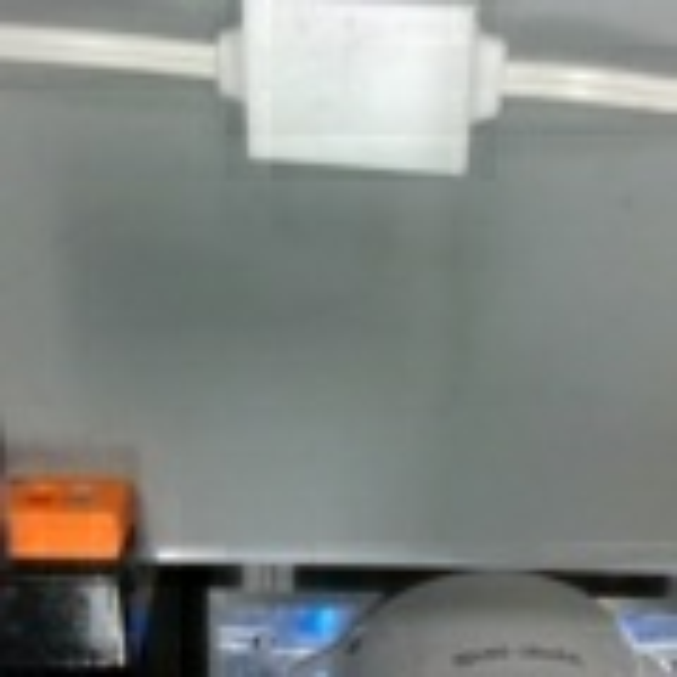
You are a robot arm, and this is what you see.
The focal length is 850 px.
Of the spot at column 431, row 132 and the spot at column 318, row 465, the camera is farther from the spot at column 318, row 465.
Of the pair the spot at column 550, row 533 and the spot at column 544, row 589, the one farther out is the spot at column 544, row 589.
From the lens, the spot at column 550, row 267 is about 8.1 in away.
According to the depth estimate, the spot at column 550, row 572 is 14.5 in from the camera.
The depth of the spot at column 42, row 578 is 8.7 in.
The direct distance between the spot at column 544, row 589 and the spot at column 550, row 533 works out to 5.3 in.
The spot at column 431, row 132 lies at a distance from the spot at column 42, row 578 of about 5.8 in.
